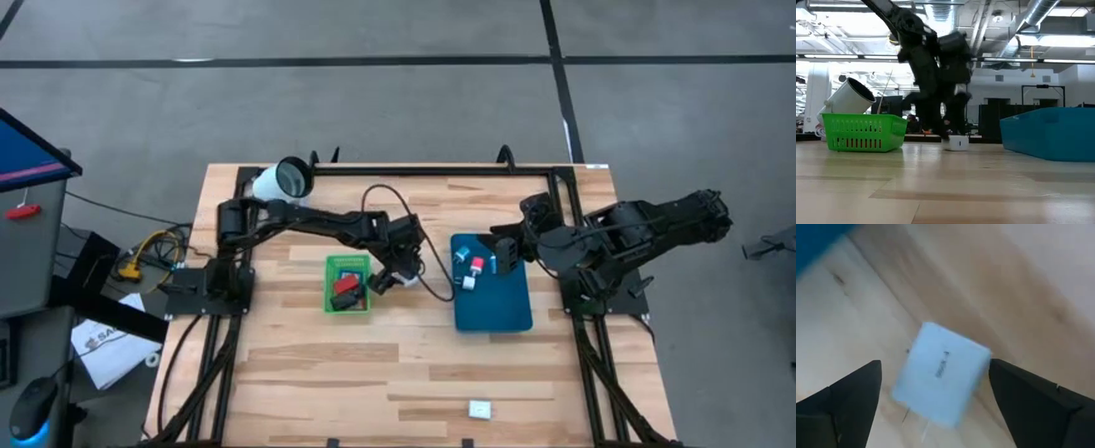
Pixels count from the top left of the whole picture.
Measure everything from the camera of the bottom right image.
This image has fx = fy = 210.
Q: What distance separates the small white square block at (941, 372) from the camera, in centimeters? Round it. Reply in plain English.
A: From where the picture was taken, the small white square block at (941, 372) is about 9 centimeters away.
